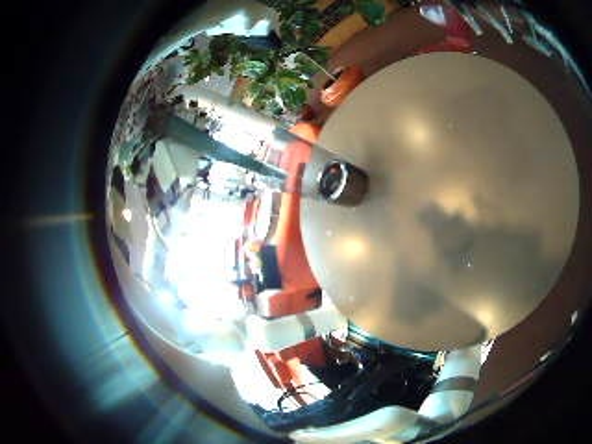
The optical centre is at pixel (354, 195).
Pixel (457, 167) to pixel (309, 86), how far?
1228 millimeters

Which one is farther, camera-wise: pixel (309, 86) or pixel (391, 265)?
pixel (309, 86)

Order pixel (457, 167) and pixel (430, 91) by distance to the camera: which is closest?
pixel (457, 167)

